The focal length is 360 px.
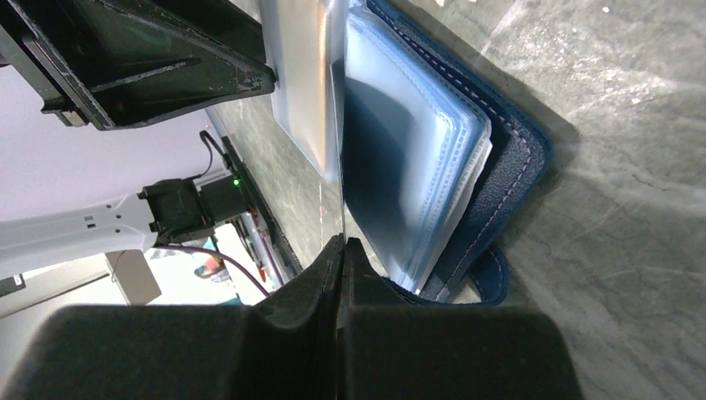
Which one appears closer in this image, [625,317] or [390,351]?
[390,351]

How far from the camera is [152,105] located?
18.1 cm

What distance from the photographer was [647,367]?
0.08 meters

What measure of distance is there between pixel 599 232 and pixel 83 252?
51.5 cm

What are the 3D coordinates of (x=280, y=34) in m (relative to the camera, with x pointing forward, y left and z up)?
(0.157, 0.034, 0.071)

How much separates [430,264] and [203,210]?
463mm

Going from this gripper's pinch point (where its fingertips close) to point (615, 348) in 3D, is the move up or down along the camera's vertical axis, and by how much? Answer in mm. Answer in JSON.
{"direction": "down", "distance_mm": 17}

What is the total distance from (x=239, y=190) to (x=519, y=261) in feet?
1.63

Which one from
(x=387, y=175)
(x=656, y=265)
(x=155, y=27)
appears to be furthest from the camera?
(x=155, y=27)

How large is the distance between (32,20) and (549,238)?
0.19 metres

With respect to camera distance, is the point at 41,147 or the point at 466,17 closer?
the point at 466,17

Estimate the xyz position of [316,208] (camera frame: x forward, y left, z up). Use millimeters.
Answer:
(271, 32, -8)

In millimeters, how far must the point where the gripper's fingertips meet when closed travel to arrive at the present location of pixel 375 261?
61

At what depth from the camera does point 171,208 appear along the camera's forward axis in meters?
0.48

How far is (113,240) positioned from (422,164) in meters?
0.47

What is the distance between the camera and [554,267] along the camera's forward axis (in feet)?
0.30

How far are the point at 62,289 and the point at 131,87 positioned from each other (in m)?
4.08

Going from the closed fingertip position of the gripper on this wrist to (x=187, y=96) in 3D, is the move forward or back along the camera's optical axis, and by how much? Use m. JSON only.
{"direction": "forward", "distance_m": 0.032}

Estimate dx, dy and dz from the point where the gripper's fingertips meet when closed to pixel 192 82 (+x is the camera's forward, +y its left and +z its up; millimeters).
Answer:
(27, 76, 76)

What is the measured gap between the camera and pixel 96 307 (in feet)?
0.11

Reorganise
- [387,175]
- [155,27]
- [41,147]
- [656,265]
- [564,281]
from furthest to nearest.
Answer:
[41,147] → [155,27] → [387,175] → [564,281] → [656,265]

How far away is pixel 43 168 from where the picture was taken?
0.66 metres

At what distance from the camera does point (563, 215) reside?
8.3 cm

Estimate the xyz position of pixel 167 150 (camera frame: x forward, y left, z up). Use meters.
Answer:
(0.785, 0.419, 0.105)

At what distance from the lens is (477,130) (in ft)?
0.27

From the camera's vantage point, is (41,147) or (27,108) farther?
(41,147)

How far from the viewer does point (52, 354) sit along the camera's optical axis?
0.03 metres
